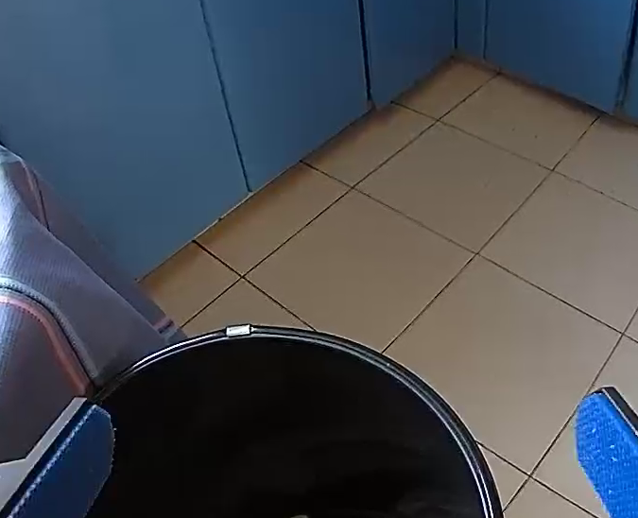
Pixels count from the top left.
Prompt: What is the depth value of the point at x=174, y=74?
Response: It's roughly 33.3 in from the lens.

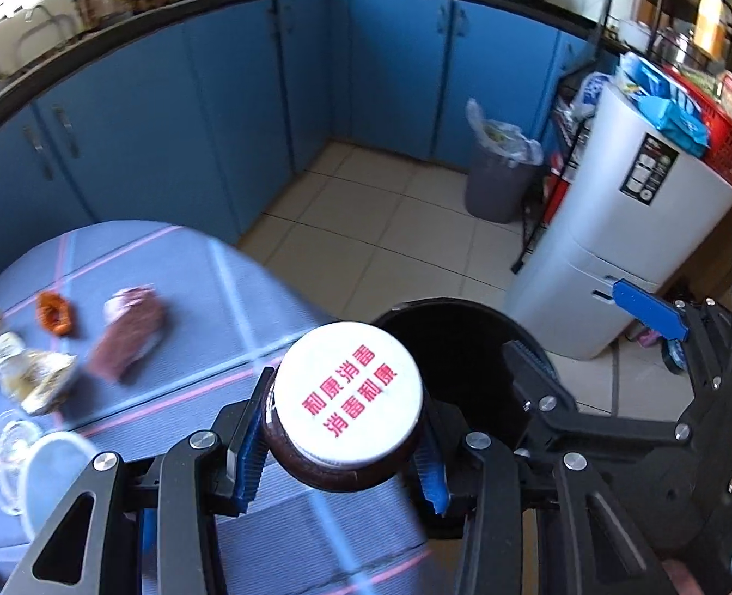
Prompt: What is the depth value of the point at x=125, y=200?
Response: It's roughly 20.7 in from the lens.

